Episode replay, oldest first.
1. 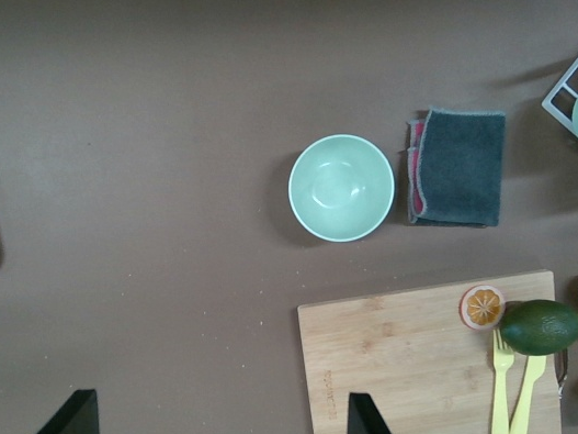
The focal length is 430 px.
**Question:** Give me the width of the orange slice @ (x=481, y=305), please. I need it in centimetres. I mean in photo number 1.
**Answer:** 5.8 cm

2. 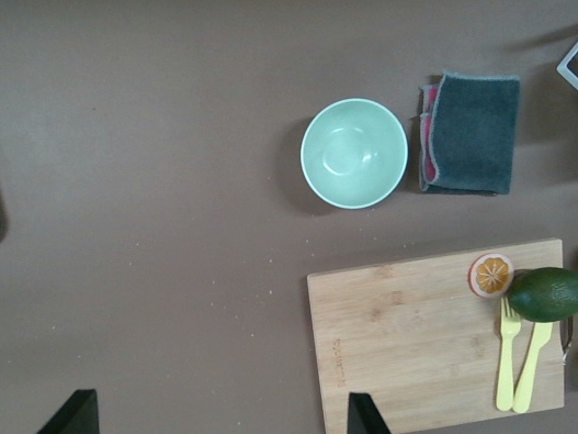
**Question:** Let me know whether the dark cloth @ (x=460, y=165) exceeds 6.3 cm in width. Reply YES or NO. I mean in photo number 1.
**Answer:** YES

